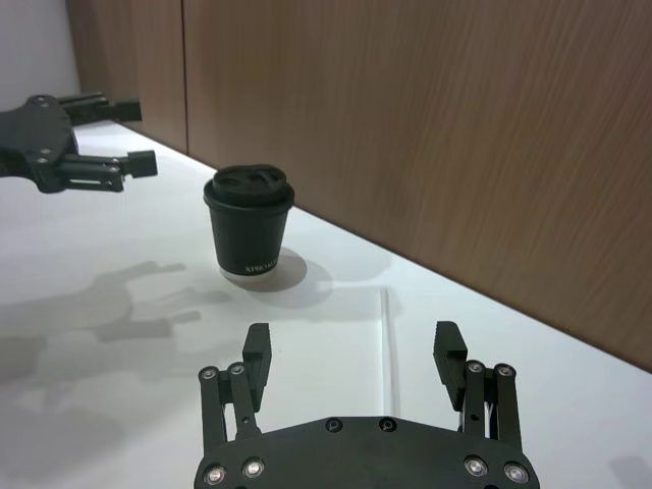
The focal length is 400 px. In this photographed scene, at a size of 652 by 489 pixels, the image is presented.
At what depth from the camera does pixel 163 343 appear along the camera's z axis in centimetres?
34.0

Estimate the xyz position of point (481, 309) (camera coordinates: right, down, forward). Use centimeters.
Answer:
(16.9, 7.1, 44.1)

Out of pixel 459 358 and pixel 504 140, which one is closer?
pixel 459 358

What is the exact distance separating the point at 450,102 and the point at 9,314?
0.464 meters

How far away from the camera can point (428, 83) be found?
0.418 metres

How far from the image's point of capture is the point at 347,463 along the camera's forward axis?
0.096m

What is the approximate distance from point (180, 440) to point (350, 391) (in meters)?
0.132

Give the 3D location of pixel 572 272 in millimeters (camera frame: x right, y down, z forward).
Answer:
(246, 28, 401)

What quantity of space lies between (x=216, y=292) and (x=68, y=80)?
717 millimetres

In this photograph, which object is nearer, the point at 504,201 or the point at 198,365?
the point at 198,365

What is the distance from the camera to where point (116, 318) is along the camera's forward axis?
1.175 feet

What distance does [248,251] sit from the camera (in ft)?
1.300

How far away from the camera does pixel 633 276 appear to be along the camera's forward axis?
0.371 meters

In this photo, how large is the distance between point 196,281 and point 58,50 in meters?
0.693

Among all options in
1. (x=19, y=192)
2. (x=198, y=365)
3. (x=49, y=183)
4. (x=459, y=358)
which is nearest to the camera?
(x=459, y=358)

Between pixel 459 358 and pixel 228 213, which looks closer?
pixel 459 358

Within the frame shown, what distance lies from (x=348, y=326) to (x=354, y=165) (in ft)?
0.716

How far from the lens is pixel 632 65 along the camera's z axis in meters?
0.318

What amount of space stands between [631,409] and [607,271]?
0.404 ft

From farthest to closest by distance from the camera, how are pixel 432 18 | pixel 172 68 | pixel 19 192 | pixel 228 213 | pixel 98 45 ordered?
pixel 98 45, pixel 172 68, pixel 19 192, pixel 432 18, pixel 228 213

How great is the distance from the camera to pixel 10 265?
41.0 centimetres

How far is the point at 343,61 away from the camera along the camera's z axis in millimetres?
467

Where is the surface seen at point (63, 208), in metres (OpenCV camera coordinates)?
(-0.341, -0.047, 0.513)
